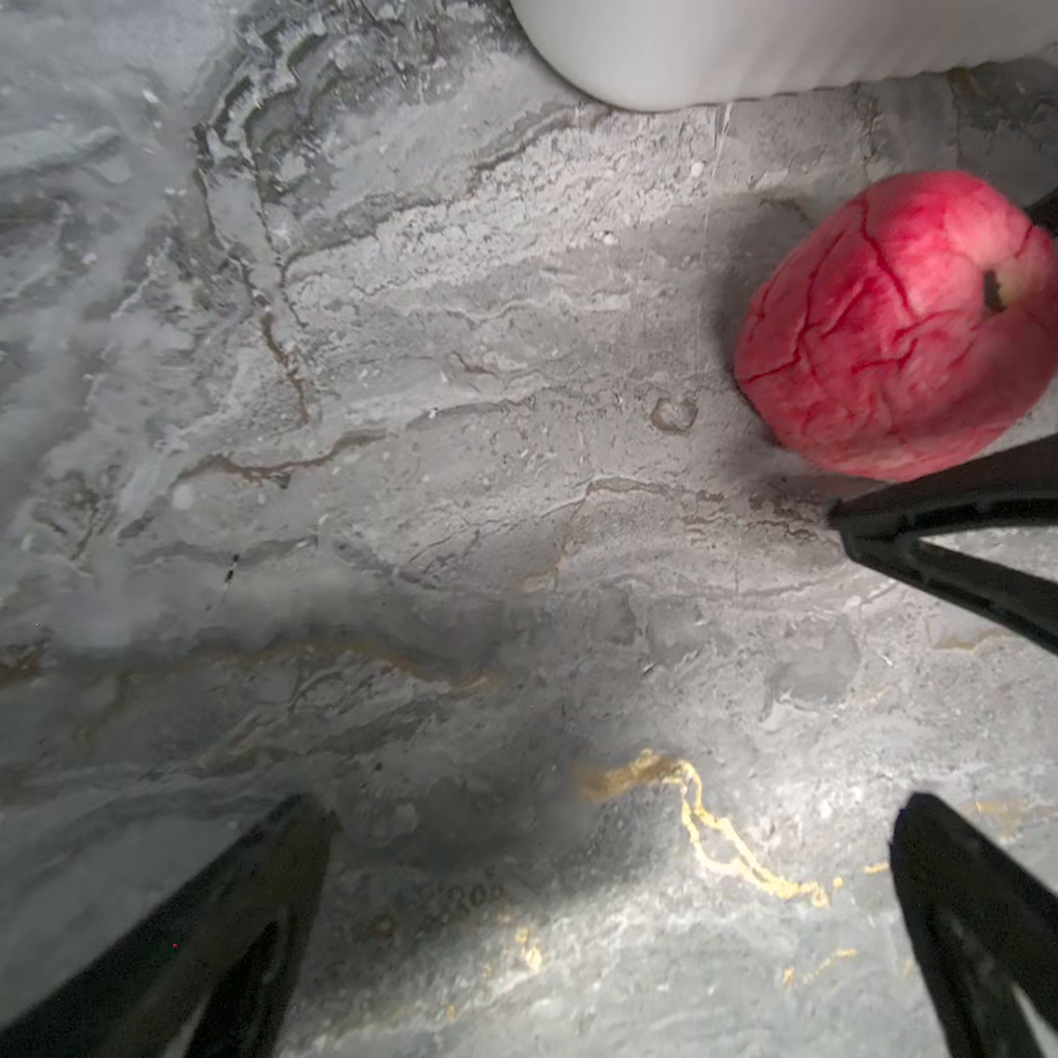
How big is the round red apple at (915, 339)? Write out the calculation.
Physical size ≈ 6.2 cm
Endpoints: (814, 231), (1002, 431)
Size in pixels = √((1002 − 814)² + (431 − 231)²) = 274 px
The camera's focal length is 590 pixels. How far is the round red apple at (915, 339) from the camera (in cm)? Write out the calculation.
Depth = focal length × physical size / size in pixels = 590 × 6.2 / 274 = 13.4 cm
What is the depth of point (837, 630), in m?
0.170
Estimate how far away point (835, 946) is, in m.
0.153
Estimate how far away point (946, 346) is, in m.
0.126
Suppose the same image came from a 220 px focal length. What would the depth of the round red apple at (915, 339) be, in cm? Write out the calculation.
Depth = focal length × physical size / size in pixels = 220 × 6.2 / 274 = 5.0 cm
